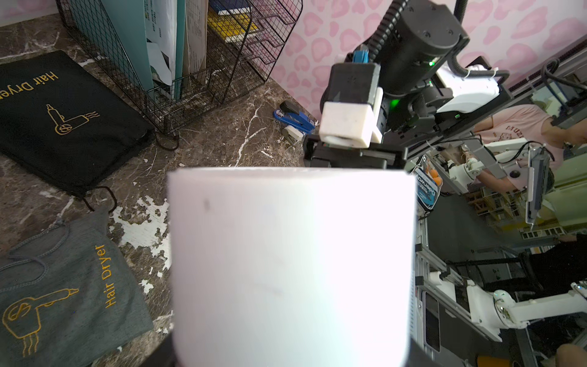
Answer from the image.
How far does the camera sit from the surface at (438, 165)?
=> Its depth is about 119.6 cm.
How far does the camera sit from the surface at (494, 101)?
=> Its depth is about 35.6 cm.
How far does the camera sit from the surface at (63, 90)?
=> Its depth is about 39.2 cm.
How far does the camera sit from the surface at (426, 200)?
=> Its depth is about 86.3 cm.
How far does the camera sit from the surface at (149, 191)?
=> Its depth is about 41.5 cm.
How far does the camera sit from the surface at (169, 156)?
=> Its depth is about 46.2 cm.
